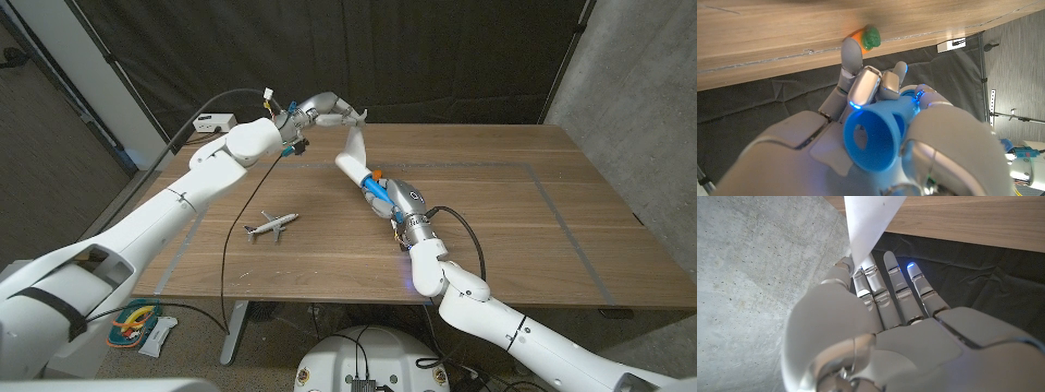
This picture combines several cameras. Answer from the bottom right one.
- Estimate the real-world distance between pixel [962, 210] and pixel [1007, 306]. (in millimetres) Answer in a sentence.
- Pixel [962, 210] and pixel [1007, 306] are 246 millimetres apart.
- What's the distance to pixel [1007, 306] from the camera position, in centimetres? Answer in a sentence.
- From where the picture was taken, pixel [1007, 306] is about 29.4 centimetres away.
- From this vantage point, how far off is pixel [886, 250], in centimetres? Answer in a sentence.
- In camera coordinates, pixel [886, 250] has a depth of 63.7 centimetres.
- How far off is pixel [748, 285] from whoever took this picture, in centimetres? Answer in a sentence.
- In this image, the depth of pixel [748, 285] is roughly 67.4 centimetres.
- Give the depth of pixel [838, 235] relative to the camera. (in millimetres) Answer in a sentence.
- The z-distance from the camera to pixel [838, 235] is 831 millimetres.
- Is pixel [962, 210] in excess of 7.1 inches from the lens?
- Yes
